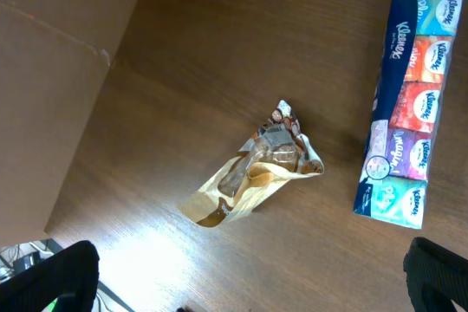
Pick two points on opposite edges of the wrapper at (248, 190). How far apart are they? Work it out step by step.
Actual span ≈ 16.8 cm
Opposite edges: (217, 224), (303, 134)
Span in pixels = √((303 − 217)² + (224 − 134)²) = 124 px
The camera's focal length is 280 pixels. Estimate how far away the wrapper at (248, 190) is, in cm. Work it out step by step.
Depth = focal length × actual span / span in pixels = 280 × 16.8 / 124 = 37.9 cm
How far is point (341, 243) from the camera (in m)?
0.379
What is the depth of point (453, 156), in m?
0.343
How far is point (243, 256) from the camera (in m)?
0.426
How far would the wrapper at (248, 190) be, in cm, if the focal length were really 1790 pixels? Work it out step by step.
Depth = focal length × actual span / span in pixels = 1790 × 16.8 / 124 = 242.5 cm
